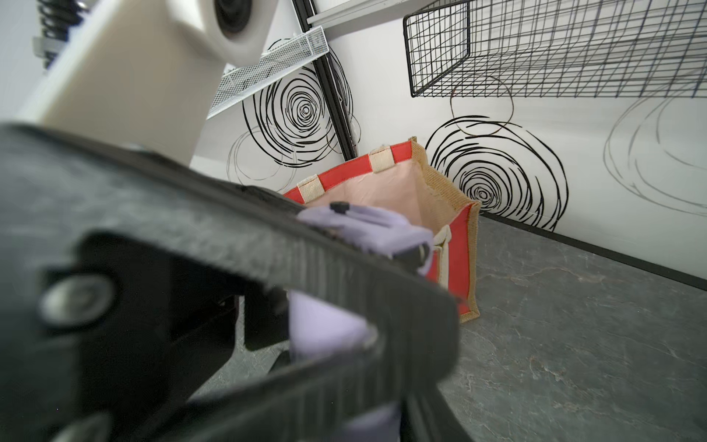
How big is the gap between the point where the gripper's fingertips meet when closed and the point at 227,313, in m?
0.05

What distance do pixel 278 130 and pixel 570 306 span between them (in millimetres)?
712

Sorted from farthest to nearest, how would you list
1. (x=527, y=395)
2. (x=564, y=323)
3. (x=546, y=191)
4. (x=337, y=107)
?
(x=337, y=107), (x=546, y=191), (x=564, y=323), (x=527, y=395)

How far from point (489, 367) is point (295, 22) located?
0.80 meters

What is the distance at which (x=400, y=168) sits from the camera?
0.43m

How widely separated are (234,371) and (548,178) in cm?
68.7

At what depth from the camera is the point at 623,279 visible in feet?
1.26

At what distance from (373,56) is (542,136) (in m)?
0.40

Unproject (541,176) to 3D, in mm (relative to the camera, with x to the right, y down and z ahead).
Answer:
(371, -78, 468)

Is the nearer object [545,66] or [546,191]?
[545,66]

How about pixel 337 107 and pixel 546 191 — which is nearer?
pixel 546 191

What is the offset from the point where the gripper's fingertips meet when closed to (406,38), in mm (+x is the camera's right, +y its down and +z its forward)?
(73, -257, 205)

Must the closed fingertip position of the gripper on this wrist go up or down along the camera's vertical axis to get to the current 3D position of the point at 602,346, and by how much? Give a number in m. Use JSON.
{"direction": "down", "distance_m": 0.109}

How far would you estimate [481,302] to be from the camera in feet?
1.40

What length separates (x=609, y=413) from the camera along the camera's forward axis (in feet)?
0.96

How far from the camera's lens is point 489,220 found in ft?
1.78

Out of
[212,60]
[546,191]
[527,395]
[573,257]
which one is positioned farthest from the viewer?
[546,191]

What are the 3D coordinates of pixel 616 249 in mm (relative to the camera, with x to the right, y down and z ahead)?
(478, 49, 435)

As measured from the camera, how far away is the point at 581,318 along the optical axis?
0.37 metres

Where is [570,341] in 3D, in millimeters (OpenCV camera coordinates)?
(320, 161, 350)

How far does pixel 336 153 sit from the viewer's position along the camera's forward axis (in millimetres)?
831

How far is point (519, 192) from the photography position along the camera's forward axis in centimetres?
51.7

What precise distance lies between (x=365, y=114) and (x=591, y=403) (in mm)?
709

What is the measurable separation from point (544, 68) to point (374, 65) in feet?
1.19

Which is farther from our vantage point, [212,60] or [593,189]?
[593,189]

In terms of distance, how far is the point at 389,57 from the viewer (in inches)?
22.65

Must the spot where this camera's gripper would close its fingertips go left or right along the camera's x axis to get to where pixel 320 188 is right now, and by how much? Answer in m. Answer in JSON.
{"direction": "left", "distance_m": 0.045}
